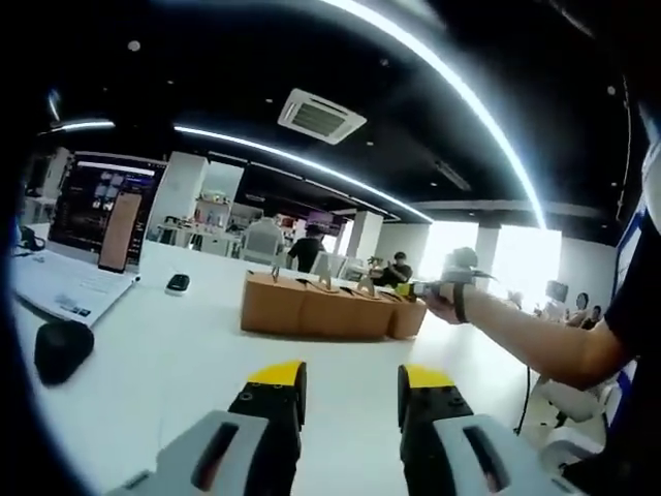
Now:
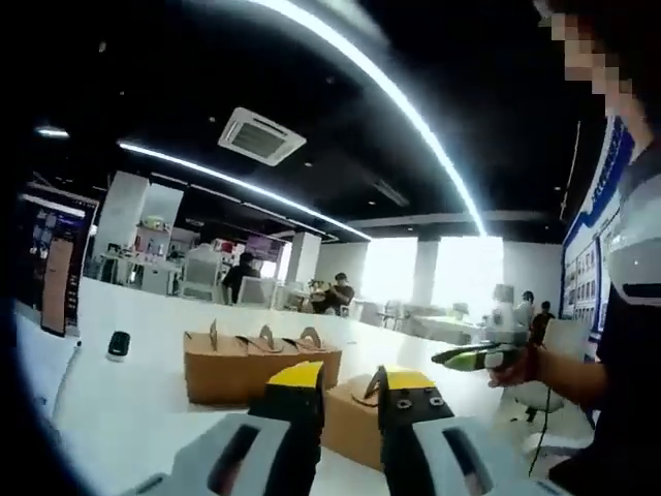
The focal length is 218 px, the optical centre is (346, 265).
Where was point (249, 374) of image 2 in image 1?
[304, 310]
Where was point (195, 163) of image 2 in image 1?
[255, 142]
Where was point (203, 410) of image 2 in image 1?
[255, 336]
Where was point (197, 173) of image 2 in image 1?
[257, 151]
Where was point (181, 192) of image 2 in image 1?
[241, 169]
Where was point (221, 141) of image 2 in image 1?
[281, 120]
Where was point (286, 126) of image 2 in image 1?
[346, 106]
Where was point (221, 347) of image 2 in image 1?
[281, 282]
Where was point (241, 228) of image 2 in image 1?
[302, 204]
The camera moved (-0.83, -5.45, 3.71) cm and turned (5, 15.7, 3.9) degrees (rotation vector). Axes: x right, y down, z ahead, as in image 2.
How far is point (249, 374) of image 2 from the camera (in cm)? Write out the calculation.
In image 1: (304, 310)
Lens distortion: too large to triangulate
Depth by eye ≈ 27.9 cm
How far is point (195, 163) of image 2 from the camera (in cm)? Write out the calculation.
In image 1: (255, 142)
Lens distortion: too large to triangulate
Depth by eye ≈ 281.6 cm
